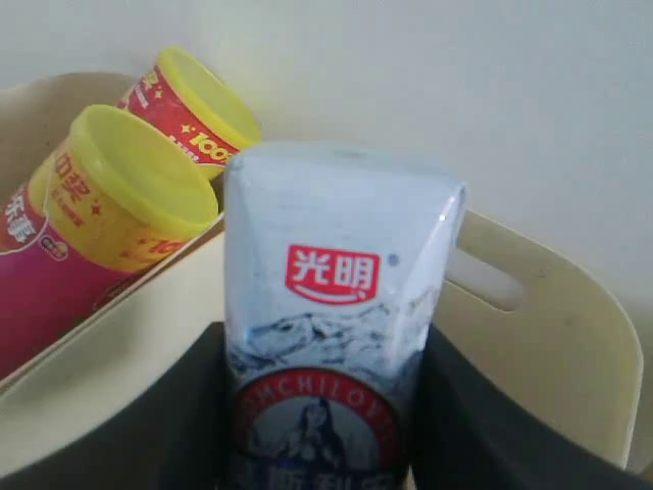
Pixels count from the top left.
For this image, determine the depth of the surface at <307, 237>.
The range from the camera to the surface at <307, 237> is 3.5 inches.
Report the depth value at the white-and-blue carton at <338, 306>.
The depth of the white-and-blue carton at <338, 306> is 3.5 inches.
